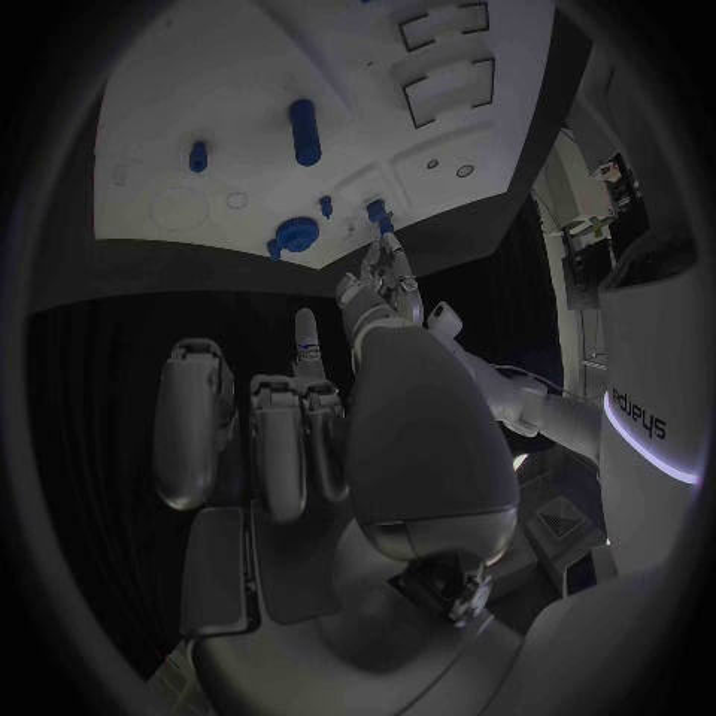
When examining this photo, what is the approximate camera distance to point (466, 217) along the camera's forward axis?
31.7cm

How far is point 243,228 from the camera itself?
0.213m

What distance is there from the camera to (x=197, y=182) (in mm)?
121

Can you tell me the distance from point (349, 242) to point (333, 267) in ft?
0.379

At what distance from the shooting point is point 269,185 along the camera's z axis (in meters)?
0.153

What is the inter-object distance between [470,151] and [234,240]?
30.1 centimetres

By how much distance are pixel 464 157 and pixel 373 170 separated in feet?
0.345

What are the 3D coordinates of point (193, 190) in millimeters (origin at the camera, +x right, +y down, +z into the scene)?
(-144, -121, 124)

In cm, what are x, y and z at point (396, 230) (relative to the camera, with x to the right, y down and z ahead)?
(8.0, -18.5, 33.6)

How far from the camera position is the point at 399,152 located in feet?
0.530

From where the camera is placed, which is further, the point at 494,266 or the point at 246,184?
the point at 494,266

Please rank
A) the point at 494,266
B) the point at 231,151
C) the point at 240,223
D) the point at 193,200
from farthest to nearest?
the point at 494,266 → the point at 240,223 → the point at 193,200 → the point at 231,151

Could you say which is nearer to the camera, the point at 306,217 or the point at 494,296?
the point at 306,217

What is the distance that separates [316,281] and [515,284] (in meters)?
1.464

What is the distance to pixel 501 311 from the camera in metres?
1.227

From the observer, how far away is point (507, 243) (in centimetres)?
114.3

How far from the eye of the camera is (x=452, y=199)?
250 millimetres

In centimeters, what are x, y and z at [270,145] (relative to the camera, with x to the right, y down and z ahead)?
(-6.0, -12.6, 11.1)

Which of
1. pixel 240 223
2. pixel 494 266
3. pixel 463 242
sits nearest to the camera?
pixel 240 223

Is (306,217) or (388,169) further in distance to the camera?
(306,217)

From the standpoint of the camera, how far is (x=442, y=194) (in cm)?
23.5

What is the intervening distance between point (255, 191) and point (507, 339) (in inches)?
63.97
